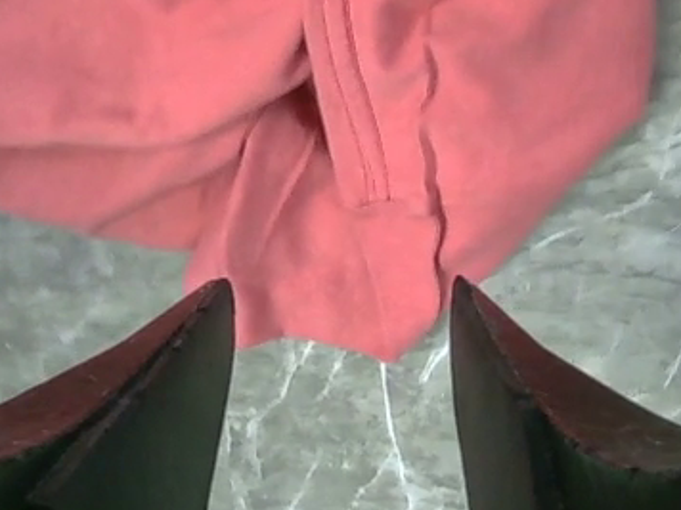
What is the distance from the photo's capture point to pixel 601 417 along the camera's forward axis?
0.271 ft

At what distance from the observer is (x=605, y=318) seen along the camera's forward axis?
0.28 metres

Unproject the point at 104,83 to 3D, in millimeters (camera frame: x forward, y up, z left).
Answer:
(273, 63, 86)

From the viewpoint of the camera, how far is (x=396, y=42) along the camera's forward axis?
0.23 meters

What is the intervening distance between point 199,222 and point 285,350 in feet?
0.23

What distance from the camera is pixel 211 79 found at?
253 millimetres

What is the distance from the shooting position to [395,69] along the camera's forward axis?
0.23 m

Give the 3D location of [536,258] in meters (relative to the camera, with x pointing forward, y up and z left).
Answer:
(0.276, -0.001, -0.072)

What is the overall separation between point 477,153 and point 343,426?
0.16 metres

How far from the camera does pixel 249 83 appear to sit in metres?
0.25

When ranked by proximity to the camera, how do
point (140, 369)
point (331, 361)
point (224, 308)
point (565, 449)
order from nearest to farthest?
point (565, 449)
point (140, 369)
point (224, 308)
point (331, 361)

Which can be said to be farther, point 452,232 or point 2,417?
point 452,232

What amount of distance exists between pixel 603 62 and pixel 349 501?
0.762 ft

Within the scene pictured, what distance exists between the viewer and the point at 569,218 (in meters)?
0.27

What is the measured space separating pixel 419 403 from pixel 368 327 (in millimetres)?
41

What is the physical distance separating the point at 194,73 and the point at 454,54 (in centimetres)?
9.2

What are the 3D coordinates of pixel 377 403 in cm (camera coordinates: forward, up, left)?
(32.8, -6.4, -1.6)

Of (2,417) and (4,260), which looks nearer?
(2,417)

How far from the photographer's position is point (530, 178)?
23.5 centimetres

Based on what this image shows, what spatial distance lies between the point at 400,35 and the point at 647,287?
127 millimetres

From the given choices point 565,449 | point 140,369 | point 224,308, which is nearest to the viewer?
point 565,449

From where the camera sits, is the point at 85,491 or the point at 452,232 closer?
the point at 85,491

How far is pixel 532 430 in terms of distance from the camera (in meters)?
0.08
